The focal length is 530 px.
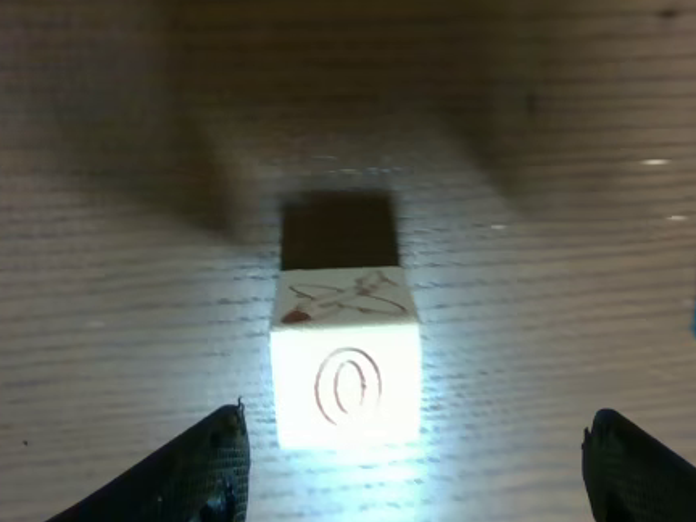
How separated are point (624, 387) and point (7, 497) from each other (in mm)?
175

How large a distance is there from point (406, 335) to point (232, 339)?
5.3cm

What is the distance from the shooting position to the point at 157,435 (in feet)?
0.48

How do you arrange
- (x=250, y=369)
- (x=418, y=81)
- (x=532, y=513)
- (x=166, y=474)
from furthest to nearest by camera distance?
1. (x=532, y=513)
2. (x=250, y=369)
3. (x=418, y=81)
4. (x=166, y=474)

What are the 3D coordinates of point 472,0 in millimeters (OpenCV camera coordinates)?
(28, -58, 112)

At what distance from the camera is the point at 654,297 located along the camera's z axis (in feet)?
0.46

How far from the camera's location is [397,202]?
12.7 centimetres

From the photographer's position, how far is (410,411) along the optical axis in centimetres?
11.2

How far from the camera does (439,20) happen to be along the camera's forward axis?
4.46 inches

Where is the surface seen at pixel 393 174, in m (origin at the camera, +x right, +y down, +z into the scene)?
(0.011, -0.021, 0.125)

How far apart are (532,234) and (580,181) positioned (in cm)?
1.8

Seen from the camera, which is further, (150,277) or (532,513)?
(532,513)

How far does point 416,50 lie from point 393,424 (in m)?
0.08

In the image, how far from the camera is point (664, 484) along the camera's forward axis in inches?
2.46

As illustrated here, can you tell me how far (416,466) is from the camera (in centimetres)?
15.6

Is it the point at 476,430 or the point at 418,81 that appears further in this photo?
the point at 476,430

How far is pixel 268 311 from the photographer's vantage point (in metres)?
0.14

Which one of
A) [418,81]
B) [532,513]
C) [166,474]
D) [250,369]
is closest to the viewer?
[166,474]

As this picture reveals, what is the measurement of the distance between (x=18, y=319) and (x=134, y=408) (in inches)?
1.36

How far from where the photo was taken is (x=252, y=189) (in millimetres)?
125

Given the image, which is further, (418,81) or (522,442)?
(522,442)

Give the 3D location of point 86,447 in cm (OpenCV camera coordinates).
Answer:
(-6.8, 4.9, 14.8)

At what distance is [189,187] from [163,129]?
0.045 ft
